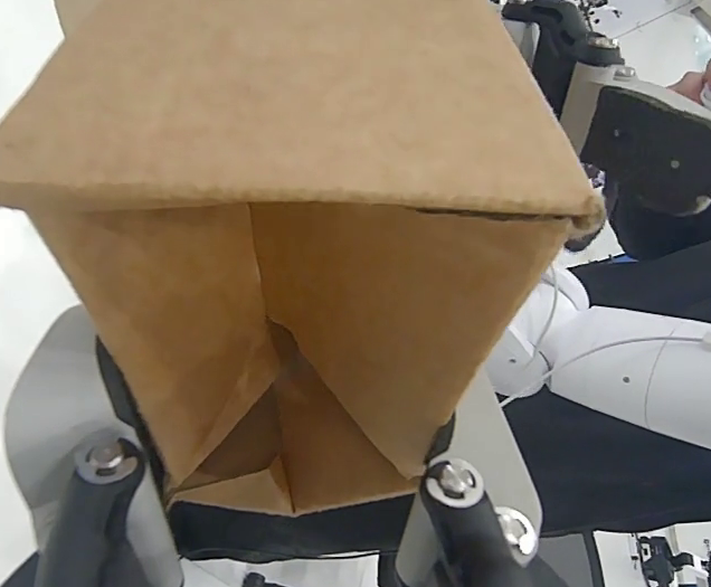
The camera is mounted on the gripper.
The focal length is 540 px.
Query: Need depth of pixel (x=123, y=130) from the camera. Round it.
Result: ~7 centimeters
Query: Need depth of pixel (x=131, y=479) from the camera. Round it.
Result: ~8 centimeters
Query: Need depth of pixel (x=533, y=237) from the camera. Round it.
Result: ~7 centimeters
